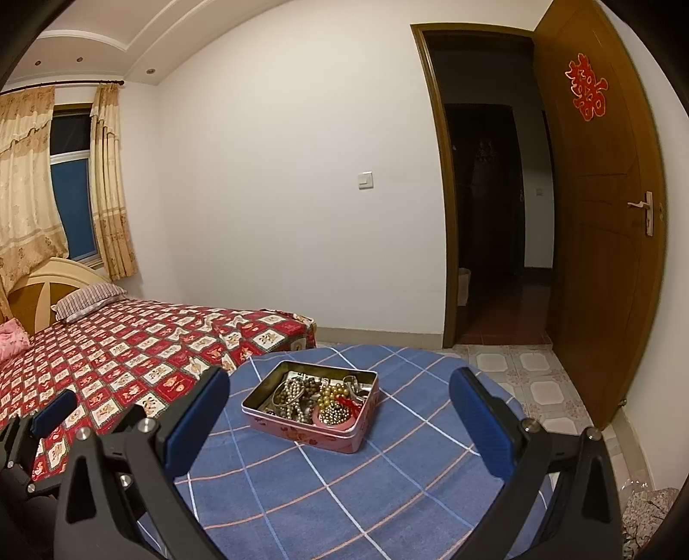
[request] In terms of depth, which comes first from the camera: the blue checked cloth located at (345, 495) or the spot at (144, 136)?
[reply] Of the blue checked cloth located at (345, 495) and the spot at (144, 136), the one in front from the camera's view is the blue checked cloth located at (345, 495).
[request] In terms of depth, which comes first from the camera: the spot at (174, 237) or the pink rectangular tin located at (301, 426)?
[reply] Of the spot at (174, 237) and the pink rectangular tin located at (301, 426), the one in front from the camera's view is the pink rectangular tin located at (301, 426).
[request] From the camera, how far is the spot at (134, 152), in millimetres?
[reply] From where the picture was taken, the spot at (134, 152) is about 1651 mm away.
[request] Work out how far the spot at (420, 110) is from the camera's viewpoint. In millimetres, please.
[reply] From the viewpoint of this photo, the spot at (420, 110) is 1145 mm away.
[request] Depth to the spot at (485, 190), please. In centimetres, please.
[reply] The spot at (485, 190) appears at a camera distance of 244.1 cm.
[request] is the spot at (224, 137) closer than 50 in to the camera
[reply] no
